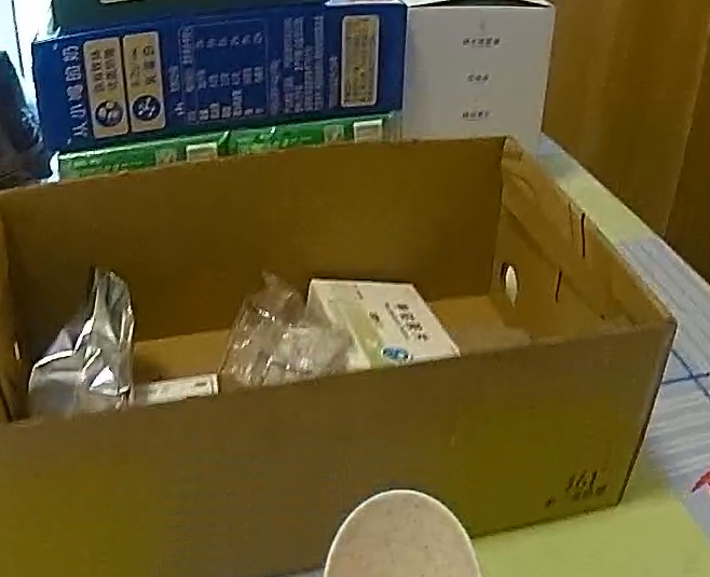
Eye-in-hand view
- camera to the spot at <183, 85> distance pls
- Roughly 0.578 m from the viewpoint.
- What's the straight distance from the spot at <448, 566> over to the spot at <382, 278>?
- Around 0.409 m.
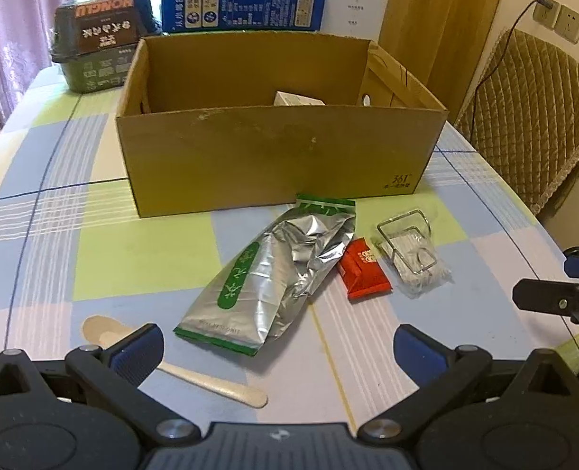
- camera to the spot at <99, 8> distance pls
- Roughly 0.418 m from the viewpoint.
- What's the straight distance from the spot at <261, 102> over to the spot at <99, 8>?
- Around 0.319 m.
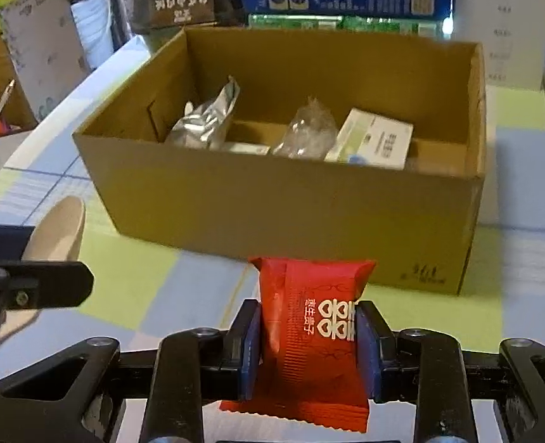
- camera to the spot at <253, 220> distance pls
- Roughly 0.379 m from the viewpoint.
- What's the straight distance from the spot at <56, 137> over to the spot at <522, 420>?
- Around 0.685 m.
